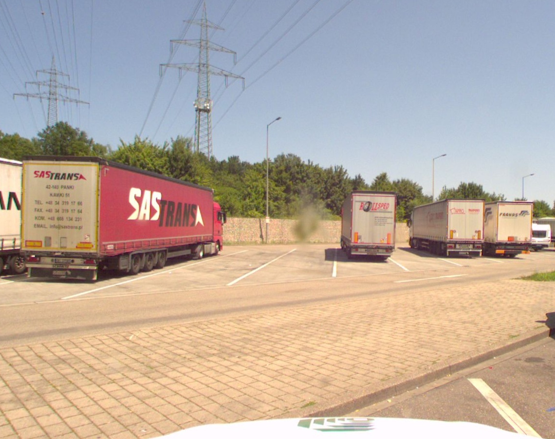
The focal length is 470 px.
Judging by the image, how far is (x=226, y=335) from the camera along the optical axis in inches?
267

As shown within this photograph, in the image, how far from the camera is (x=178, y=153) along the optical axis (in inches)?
1832

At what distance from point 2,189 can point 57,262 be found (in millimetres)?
3483

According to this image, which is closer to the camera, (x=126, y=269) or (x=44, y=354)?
(x=44, y=354)

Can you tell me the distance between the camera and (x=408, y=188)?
7026 centimetres

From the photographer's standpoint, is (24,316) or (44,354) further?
(24,316)

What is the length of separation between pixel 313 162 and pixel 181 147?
20586mm

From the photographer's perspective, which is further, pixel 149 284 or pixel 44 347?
pixel 149 284

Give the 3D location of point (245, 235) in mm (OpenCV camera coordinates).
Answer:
(-2971, 1571, 47840)

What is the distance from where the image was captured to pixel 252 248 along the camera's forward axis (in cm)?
4091

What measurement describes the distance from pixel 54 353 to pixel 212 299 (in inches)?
239

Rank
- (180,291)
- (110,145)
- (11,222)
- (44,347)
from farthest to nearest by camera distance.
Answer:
1. (110,145)
2. (11,222)
3. (180,291)
4. (44,347)

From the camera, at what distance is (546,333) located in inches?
271

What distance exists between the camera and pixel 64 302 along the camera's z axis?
12.2m

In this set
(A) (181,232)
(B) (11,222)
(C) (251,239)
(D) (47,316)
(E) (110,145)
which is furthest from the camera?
(C) (251,239)

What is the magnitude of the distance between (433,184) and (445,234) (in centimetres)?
3791

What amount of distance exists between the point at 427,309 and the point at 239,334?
13.2 ft

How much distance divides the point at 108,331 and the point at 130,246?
10558 millimetres

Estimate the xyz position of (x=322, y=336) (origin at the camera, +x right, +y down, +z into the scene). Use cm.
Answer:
(66, 165, 661)

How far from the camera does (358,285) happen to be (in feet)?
48.7

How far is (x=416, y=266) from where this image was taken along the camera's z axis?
2417 centimetres

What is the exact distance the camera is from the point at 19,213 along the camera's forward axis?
51.6 ft

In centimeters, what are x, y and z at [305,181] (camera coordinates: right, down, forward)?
(366, -456, 5817)
